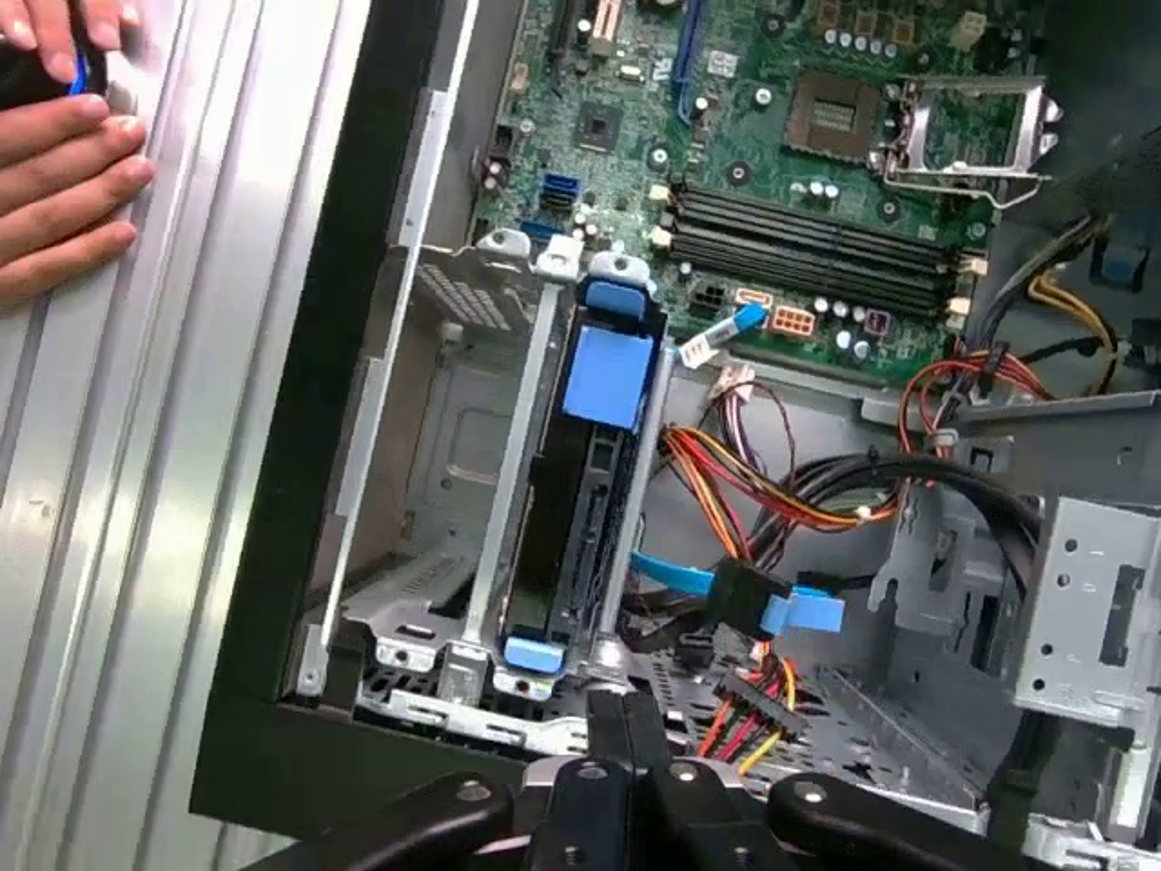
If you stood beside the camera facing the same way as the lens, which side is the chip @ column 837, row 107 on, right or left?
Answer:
Right.
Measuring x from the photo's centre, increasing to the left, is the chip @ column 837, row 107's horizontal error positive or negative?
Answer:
Negative.
